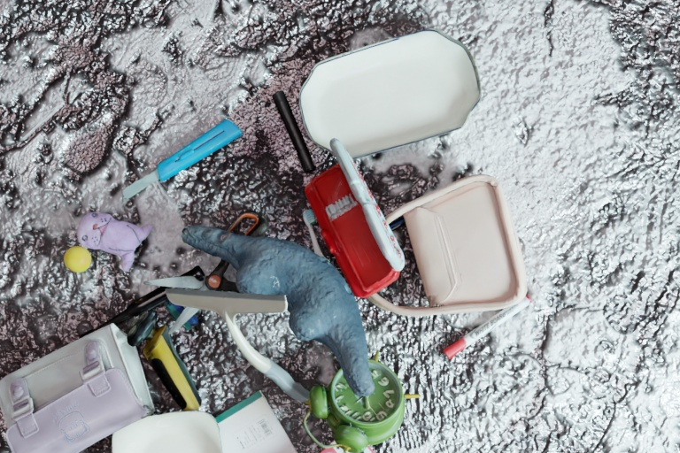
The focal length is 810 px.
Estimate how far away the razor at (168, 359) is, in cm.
119.5
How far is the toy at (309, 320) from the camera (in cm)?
113.1
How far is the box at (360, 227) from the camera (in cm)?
113.1
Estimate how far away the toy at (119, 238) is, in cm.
122.5
